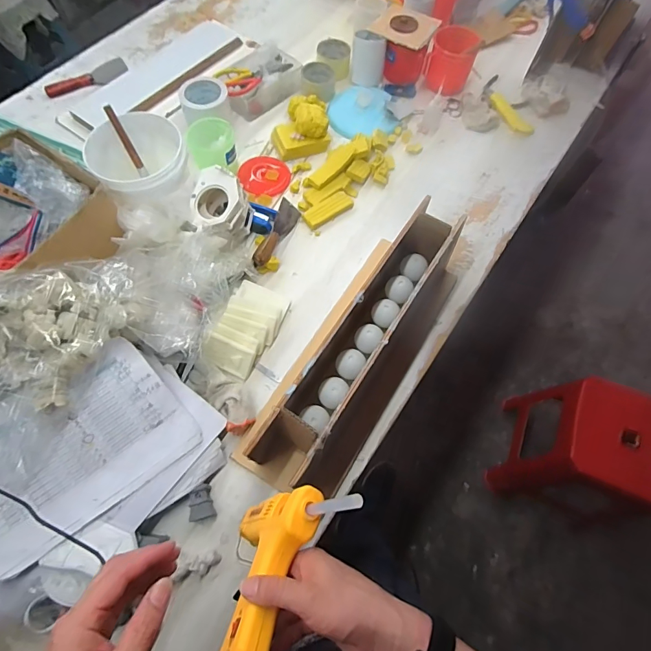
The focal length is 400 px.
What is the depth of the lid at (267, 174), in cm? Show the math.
Edge pixels: (237, 176), (291, 176)
True size ~ 12.4 cm
Size in pixels = 291 - 237 = 54 px
Distance from the camera = focal length * true size / size in pixels = 400 * 12.4 / 54 = 91.9 cm
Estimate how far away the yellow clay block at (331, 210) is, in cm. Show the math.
Edge pixels: (305, 223), (350, 196)
True size ~ 11.6 cm
Size in pixels = sqrt((350 - 305)**2 + (223 - 196)**2) = 52 px
Distance from the camera = focal length * true size / size in pixels = 400 * 11.6 / 52 = 89.2 cm
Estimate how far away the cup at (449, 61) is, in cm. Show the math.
Edge pixels: (462, 26), (436, 93)
True size ~ 18.4 cm
Size in pixels = sqrt((462 - 436)**2 + (93 - 26)**2) = 72 px
Distance from the camera = focal length * true size / size in pixels = 400 * 18.4 / 72 = 102.2 cm
